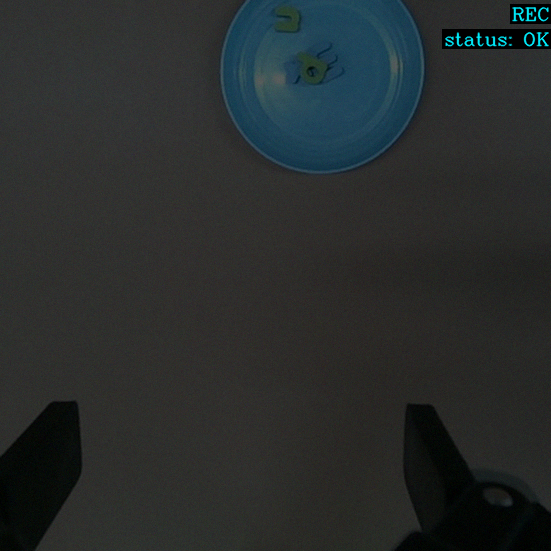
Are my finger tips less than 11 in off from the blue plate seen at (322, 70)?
no
